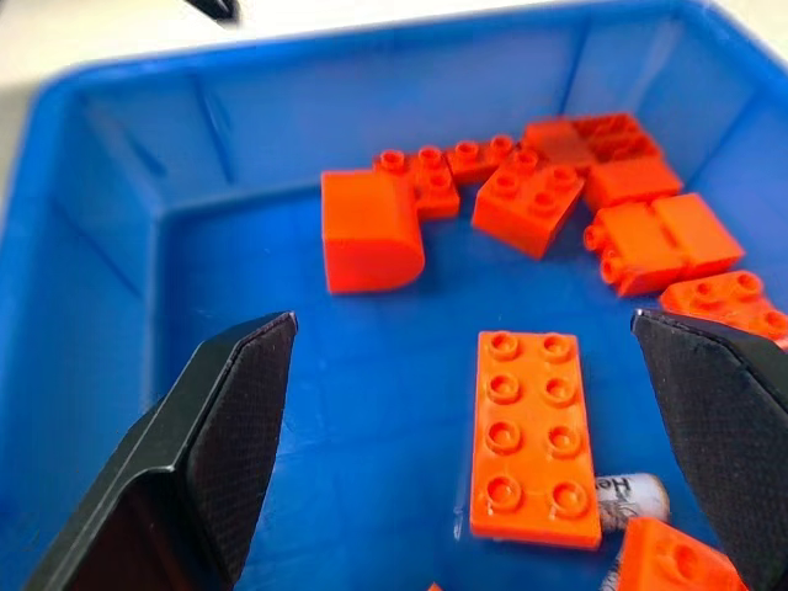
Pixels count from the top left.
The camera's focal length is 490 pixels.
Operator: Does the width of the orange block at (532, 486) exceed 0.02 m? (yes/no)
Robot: Yes.
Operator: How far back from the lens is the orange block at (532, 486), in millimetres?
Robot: 129
